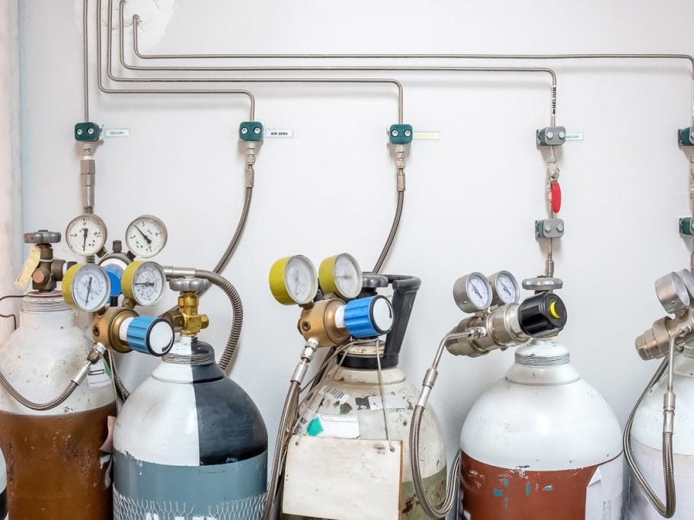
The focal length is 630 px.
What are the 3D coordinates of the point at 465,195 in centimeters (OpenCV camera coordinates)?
(25, -14, 133)

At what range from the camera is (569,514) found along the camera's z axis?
1018 millimetres

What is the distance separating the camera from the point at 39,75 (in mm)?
1359

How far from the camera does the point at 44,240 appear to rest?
1.13 m

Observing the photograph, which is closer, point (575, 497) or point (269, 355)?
point (575, 497)

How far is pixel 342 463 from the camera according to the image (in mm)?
970

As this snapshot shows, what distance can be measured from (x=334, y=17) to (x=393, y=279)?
23.0 inches

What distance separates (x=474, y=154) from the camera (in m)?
1.32

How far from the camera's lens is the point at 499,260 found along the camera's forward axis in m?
1.33

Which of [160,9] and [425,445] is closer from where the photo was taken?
[425,445]

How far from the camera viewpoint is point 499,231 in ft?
4.36

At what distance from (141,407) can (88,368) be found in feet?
0.37

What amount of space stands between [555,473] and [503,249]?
48cm

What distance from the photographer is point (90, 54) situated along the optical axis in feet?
4.43

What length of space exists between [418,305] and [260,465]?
473 millimetres

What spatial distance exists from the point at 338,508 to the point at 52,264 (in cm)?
66

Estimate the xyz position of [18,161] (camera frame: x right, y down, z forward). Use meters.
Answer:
(-0.69, -0.21, 1.34)

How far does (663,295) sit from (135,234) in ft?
3.12

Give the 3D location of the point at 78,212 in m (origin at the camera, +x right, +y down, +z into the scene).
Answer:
(-0.57, -0.10, 1.35)

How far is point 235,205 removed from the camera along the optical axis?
1.34m
